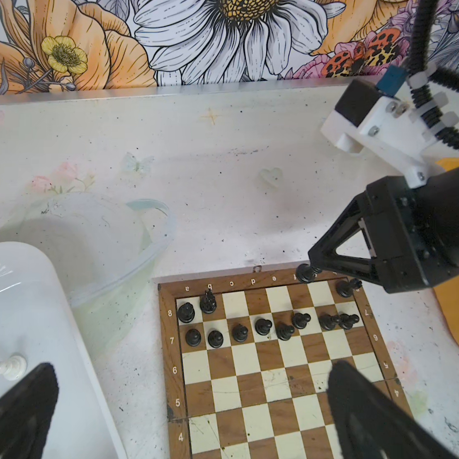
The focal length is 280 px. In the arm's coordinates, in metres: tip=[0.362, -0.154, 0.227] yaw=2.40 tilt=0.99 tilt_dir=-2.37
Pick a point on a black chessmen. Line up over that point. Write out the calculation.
Black chessmen: pixel (186, 311)
Where the gripper would land: (172, 389)
Offset right in the image ≈ 0.011 m
Offset up in the image ≈ 0.063 m
Image right, in the arm's axes = (cos(yaw), sin(yaw)) = (cos(2.40), sin(2.40)) = (-0.737, 0.675)
Image up, in the arm's axes = (-sin(yaw), cos(yaw)) = (-0.675, -0.737)
Move = offset right · image right + offset up · image up = 0.011 · (-0.737, 0.675) + 0.063 · (-0.675, -0.737) = (-0.051, -0.039) m
New position = tip + move = (0.362, -0.154) + (-0.051, -0.039) = (0.311, -0.193) m
Distance to move = √((-0.051)² + (-0.039)²) = 0.064 m
Lined up already (within 0.02 m)? 0.064 ≥ 0.02, so no
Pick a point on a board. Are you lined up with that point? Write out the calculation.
Board: pixel (247, 406)
Where the gripper would land: (172, 389)
Offset right in the image ≈ 0.072 m
Offset up in the image ≈ -0.013 m
Image right, in the arm's axes = (cos(yaw), sin(yaw)) = (cos(2.40), sin(2.40)) = (-0.737, 0.675)
Image up, in the arm's axes = (-sin(yaw), cos(yaw)) = (-0.675, -0.737)
Move = offset right · image right + offset up · image up = 0.072 · (-0.737, 0.675) + (-0.013) · (-0.675, -0.737) = (-0.044, 0.058) m
New position = tip + move = (0.362, -0.154) + (-0.044, 0.058) = (0.318, -0.096) m
Distance to move = √((-0.044)² + 0.058²) = 0.073 m
Lined up (within 0.02 m)? 0.073 ≥ 0.02, so no
